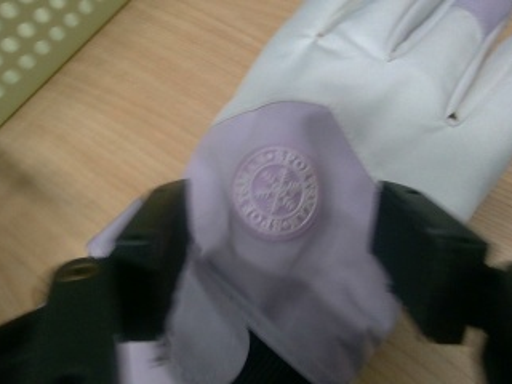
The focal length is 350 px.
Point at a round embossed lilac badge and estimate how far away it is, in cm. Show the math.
Location: (274, 192)
Edges: (276, 148), (276, 239)
Size in pixels = 239 - 148 = 91 px
Real size ≈ 2.9 cm
Depth = focal length * real size / size in pixels = 350 * 2.9 / 91 = 11.2 cm
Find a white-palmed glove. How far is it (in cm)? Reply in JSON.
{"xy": [376, 100], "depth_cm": 11.7}
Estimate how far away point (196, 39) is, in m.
0.254
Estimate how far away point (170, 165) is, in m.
0.213
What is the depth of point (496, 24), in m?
0.132
